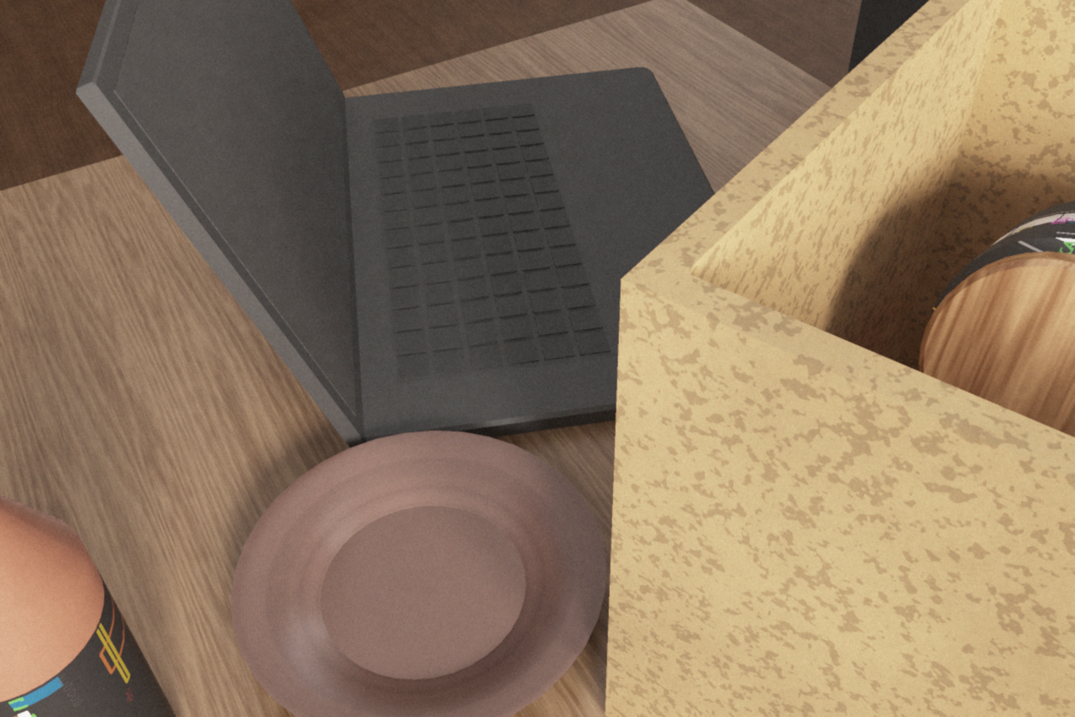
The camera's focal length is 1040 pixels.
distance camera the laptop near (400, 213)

63.9 cm

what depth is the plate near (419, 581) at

45.2 cm

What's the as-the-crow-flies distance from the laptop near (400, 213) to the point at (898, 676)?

44.0 cm

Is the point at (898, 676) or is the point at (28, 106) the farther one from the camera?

The point at (28, 106)

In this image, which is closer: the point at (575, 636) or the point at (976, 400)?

The point at (976, 400)

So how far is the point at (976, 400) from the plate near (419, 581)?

28.5 cm

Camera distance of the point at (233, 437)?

52.3 cm

